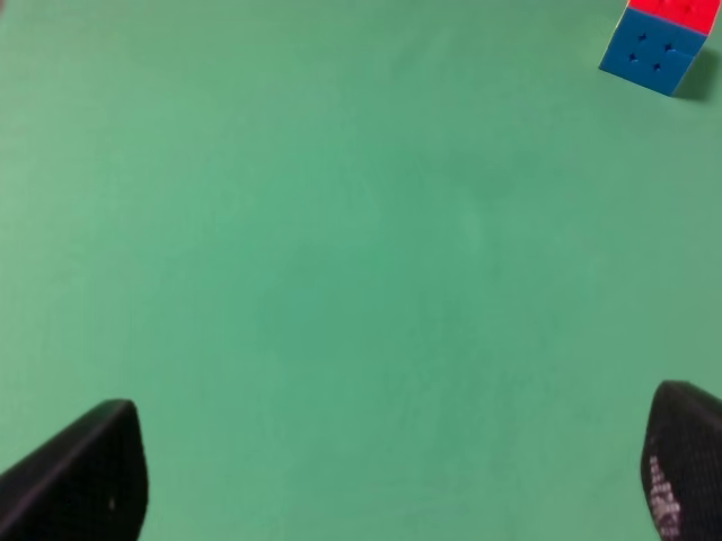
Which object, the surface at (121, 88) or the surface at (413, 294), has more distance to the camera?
the surface at (121, 88)
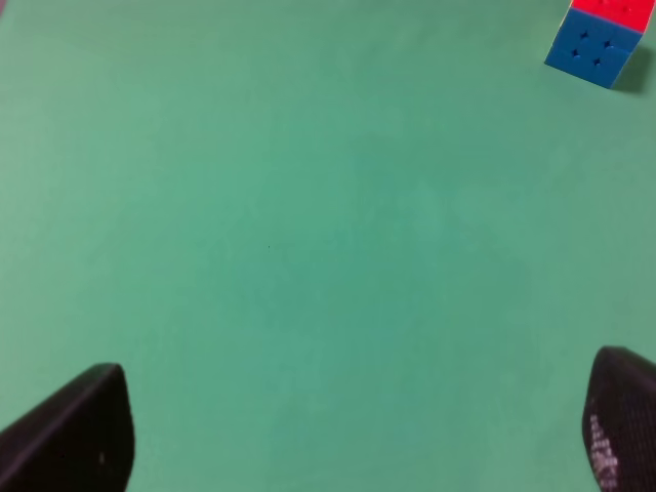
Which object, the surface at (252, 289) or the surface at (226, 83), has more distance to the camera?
the surface at (226, 83)
